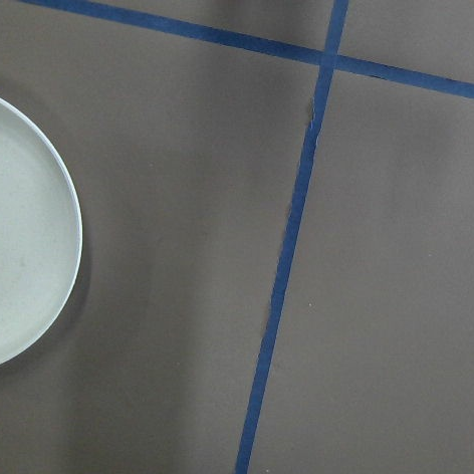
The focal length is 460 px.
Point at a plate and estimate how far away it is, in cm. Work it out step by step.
Location: (18, 220)
Edge pixels: (18, 110), (18, 353)
Size in the image = 353 - 110 = 243 px
Physical size ≈ 17.0 cm
Distance from the camera = focal length * physical size / size in the image = 460 * 17.0 / 243 = 32.2 cm
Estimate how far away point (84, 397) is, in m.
0.35
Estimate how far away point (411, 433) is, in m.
0.36
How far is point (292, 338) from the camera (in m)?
0.35
